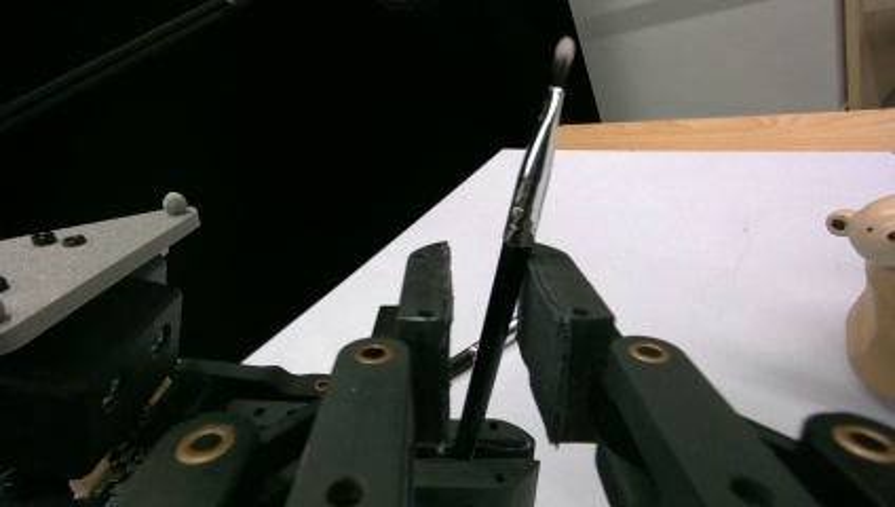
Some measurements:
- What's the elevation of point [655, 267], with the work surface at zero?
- Approximately 0 mm.
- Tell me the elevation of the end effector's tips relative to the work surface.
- Approximately 167 mm.
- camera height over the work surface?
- Approximately 230 mm.
